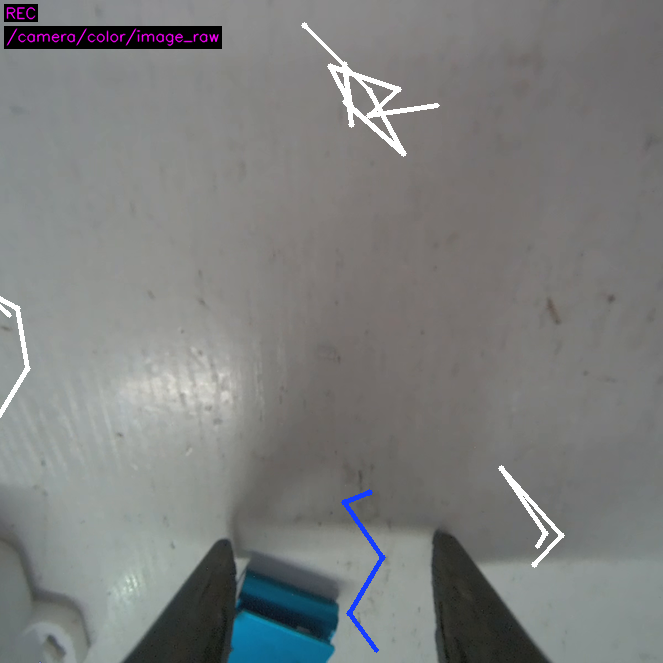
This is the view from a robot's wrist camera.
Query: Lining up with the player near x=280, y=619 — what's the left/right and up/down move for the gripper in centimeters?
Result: Just 0.6cm to the left and 1.5cm down.
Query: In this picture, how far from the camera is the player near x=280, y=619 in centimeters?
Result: It's about 9.6cm away.
